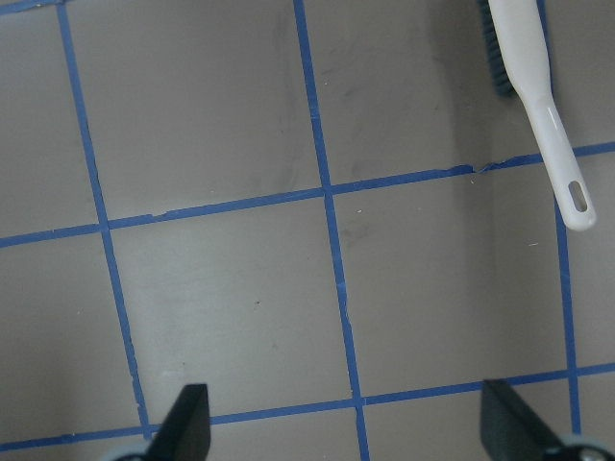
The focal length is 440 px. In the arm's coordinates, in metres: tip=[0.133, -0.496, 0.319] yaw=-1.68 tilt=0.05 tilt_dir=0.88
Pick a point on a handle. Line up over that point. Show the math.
Handle: pixel (573, 197)
Spot straight below the gripper: (334, 264)
Gap right in the picture: about 0.206 m
Gap up in the picture: about 0.068 m
Picture right, in the arm's axes = (cos(yaw), sin(yaw)) = (cos(-1.68), sin(-1.68)) = (-0.109, -0.994)
Picture up, in the arm's axes = (-sin(yaw), cos(yaw)) = (0.994, -0.109)
Move = gap right * picture right + gap up * picture up = 0.206 * (-0.109, -0.994) + 0.068 * (0.994, -0.109) = (0.045, -0.212) m
Goal = tip + move = (0.133, -0.496) + (0.045, -0.212) = (0.178, -0.708) m
Length of the move = sqrt(0.045^2 + (-0.212)^2) = 0.217 m
Lined up before moving (within 0.02 m)? 0.217 >= 0.02, so no
